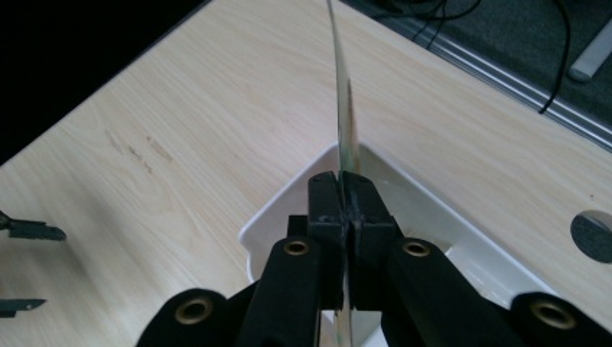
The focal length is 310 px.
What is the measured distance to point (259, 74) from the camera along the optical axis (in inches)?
15.81

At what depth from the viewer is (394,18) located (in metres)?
1.219

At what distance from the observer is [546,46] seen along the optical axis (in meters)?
1.105

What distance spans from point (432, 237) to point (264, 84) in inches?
10.40

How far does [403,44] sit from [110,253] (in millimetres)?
421

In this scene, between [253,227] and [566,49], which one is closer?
[253,227]

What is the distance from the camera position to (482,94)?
355 mm

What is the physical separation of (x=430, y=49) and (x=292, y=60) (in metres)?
0.949

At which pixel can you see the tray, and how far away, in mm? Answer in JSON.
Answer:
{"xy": [433, 217], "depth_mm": 243}

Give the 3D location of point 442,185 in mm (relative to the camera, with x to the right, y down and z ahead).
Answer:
(142, 12, 323)

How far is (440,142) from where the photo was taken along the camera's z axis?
340 mm

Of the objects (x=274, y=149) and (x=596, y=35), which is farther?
(x=596, y=35)

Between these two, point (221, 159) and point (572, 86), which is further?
point (572, 86)

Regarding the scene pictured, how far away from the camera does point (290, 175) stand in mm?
345

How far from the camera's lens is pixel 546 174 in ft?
1.031

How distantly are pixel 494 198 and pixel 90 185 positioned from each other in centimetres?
45.0

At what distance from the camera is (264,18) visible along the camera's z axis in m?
0.437

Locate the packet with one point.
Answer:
[347, 130]

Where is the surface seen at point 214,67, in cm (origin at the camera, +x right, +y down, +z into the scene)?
(-12.0, -14.2, 41.5)
